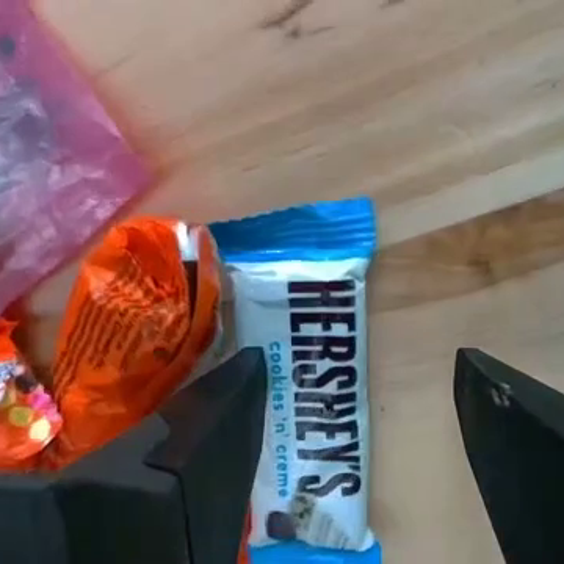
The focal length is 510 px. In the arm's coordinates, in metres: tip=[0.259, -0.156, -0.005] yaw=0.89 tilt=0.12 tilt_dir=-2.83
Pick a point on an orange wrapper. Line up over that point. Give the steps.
Orange wrapper: pixel (121, 339)
Where the gripper would land: (366, 368)
Offset right in the picture ~ -0.049 m
Offset up in the picture ~ 0.011 m
Picture right, in the arm's axes = (cos(yaw), sin(yaw)) = (cos(0.89), sin(0.89)) = (0.629, 0.777)
Picture up, in the arm's axes = (-sin(yaw), cos(yaw)) = (-0.777, 0.629)
Move = offset right * picture right + offset up * picture up = -0.049 * (0.629, 0.777) + 0.011 * (-0.777, 0.629) = (-0.039, -0.031) m
Goal = tip + move = (0.259, -0.156) + (-0.039, -0.031) = (0.220, -0.187) m
Distance to move = sqrt((-0.039)**2 + (-0.031)**2) = 0.050 m
Lined up already (within 0.02 m)? 0.050 >= 0.02, so no
